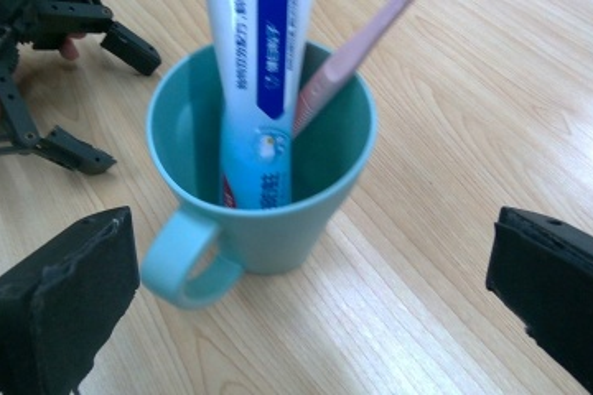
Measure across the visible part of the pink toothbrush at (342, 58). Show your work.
Physical span ≈ 1.1 cm
Endpoints: (334, 51), (355, 70)
Apparent span = sqrt((355 - 334)^2 + (70 - 51)^2) = 28 px
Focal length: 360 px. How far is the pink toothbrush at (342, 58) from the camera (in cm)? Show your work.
Distance from the camera = focal length * physical span / apparent span = 360 * 1.1 / 28 = 14.1 cm
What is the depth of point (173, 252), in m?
0.12
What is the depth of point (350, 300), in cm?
20.2
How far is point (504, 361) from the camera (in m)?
0.19
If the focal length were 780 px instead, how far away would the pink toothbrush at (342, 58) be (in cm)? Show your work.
Distance from the camera = focal length * physical span / apparent span = 780 * 1.1 / 28 = 30.6 cm
